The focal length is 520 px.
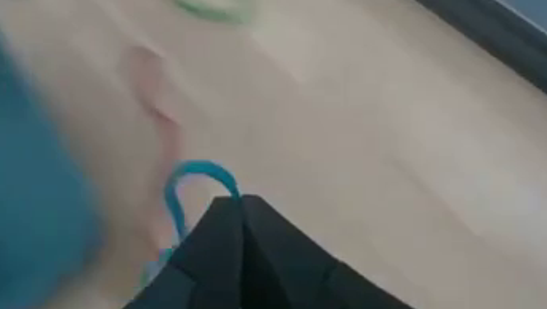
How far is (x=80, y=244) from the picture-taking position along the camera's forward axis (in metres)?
0.314

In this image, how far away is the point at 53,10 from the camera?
37.5 cm

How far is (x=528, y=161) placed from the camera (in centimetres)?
34.0

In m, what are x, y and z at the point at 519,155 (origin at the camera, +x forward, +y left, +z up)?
(0.342, -0.146, 0.000)

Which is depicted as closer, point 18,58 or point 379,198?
point 379,198

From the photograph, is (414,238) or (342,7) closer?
(414,238)

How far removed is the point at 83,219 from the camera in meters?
0.319

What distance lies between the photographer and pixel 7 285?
12.06 inches

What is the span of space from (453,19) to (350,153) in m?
0.117

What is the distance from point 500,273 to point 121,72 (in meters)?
0.270

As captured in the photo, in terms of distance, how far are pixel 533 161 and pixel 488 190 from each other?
0.033 meters

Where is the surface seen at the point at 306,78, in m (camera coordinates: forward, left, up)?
(0.357, -0.020, 0.051)

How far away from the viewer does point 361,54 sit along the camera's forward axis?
363 millimetres

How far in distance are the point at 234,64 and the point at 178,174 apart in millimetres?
87

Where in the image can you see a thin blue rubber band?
[193, 185]

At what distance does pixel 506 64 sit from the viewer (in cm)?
36.0

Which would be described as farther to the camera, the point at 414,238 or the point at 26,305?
the point at 414,238

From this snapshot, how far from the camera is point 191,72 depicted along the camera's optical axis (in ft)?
1.176
